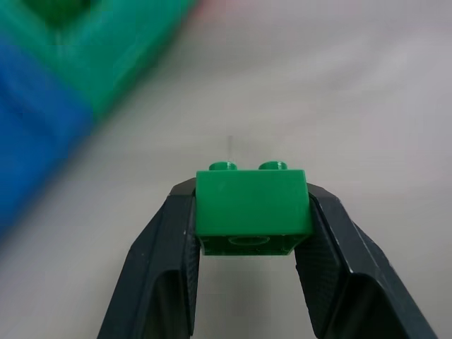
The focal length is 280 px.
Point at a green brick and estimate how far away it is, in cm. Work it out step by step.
Location: (253, 212)
Edges: (196, 208), (308, 208)
Span in the image = 308 − 196 = 112 px
Actual span ≈ 3.1 cm
Depth = focal length × actual span ÷ span in the image = 280 × 3.1 ÷ 112 = 7.8 cm
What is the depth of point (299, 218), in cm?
7.5
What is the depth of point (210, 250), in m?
0.086
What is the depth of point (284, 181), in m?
0.079
